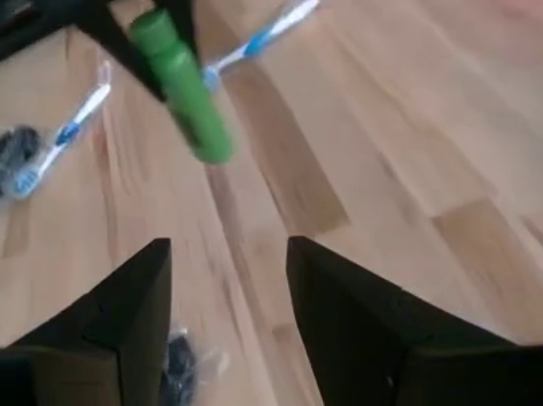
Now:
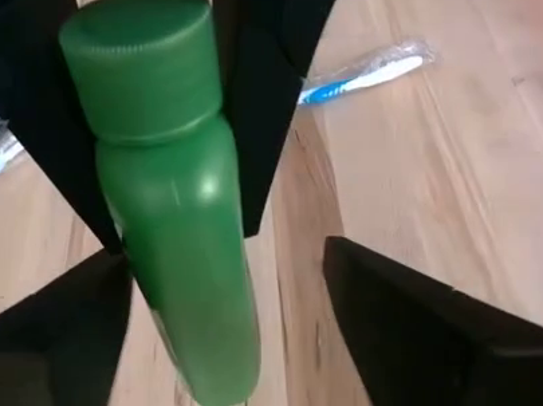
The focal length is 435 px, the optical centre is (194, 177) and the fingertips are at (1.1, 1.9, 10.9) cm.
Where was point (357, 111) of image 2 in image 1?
[286, 49]
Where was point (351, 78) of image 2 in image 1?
[273, 25]
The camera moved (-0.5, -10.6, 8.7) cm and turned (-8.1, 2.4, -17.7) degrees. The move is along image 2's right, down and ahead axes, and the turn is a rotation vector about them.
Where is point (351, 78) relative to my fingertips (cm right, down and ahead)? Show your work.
Same point in image 1: (273, 25)
Lens distortion: small
Corrected for the turn = (273, 25) rotated by (8.1, -2.4, 17.7) degrees = (313, -14)
Disparity in y = -14 - 78 = -92 px
Pixels from centre = -14 - 177 = -191 px
Depth = (focal length * move down - pixels from centre * move ahead) / disparity = (435 * (-10.6) - (-191) * 8.7) / (-92) = (-4611 - (-1661.7)) / (-92) = -2949.3 / (-92) = 32.1 cm
Right of the camera = (x - centre x) * depth / focal length = (351 - 194) * 32.1 / 435 = 11.6 cm
Down from the camera = (y - centre y) * depth / focal length = (78 - 177) * 32.1 / 435 = -7.3 cm
Offset = (right, down, depth) - fingertips = (11.6, -7.3, 32.1) - (1.1, 1.9, 10.9) = (10.5, -9.2, 21.2) cm
Between the fingers? no
